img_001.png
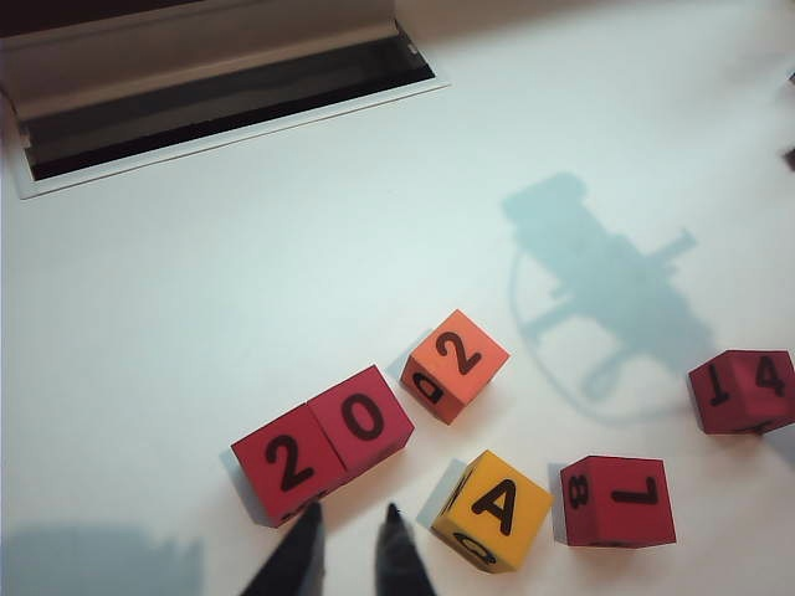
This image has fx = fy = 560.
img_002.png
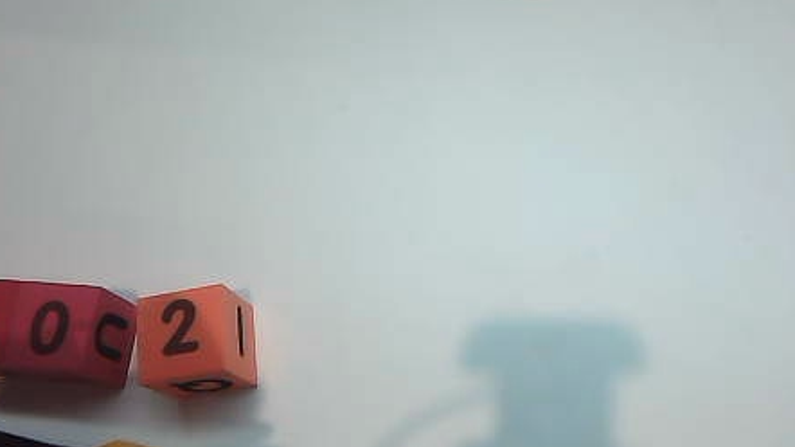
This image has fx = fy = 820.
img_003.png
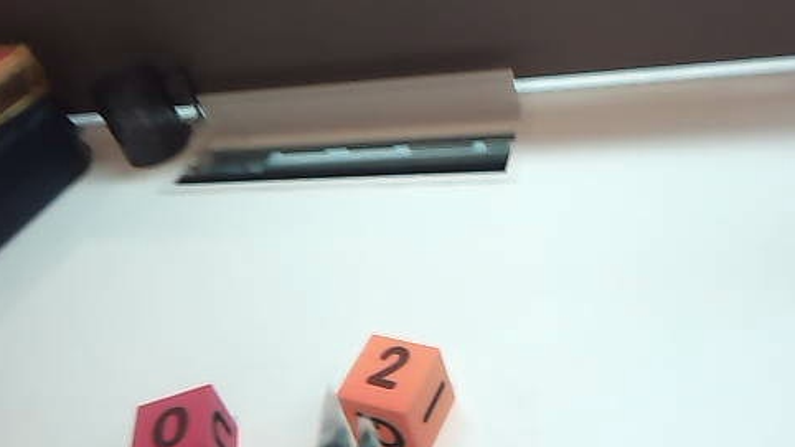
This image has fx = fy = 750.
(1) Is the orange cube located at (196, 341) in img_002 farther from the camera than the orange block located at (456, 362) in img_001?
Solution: Yep
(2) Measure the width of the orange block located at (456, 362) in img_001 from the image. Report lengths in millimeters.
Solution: 71 millimeters
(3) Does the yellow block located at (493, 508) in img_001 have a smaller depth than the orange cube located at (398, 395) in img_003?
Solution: Yep
